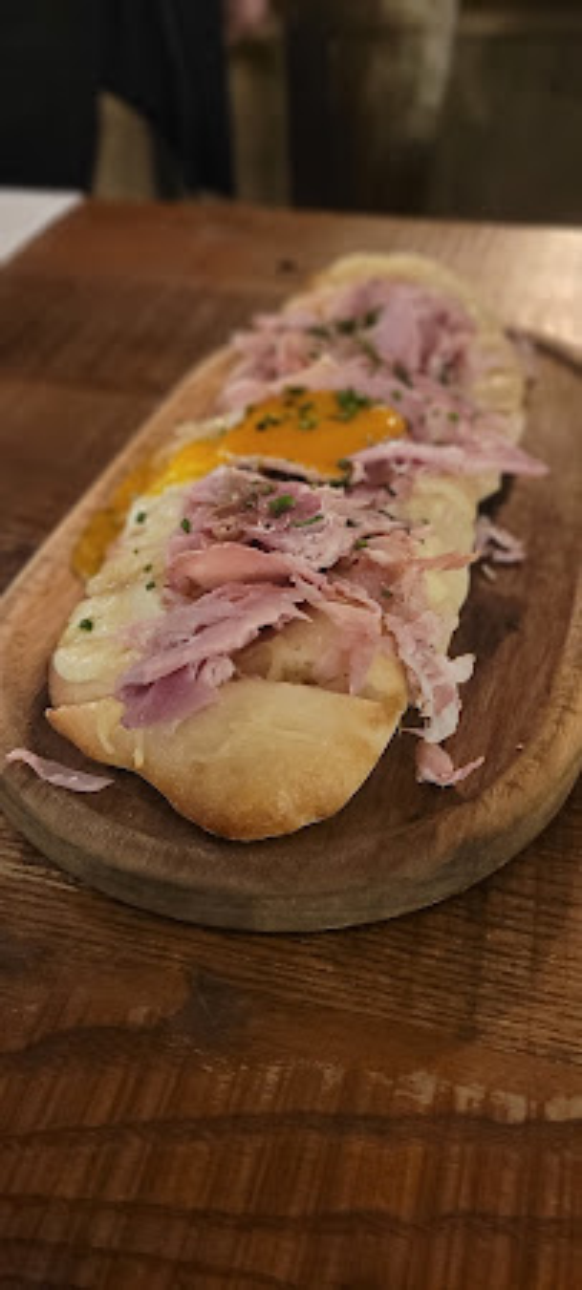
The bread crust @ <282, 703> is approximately eleven centimetres in width.
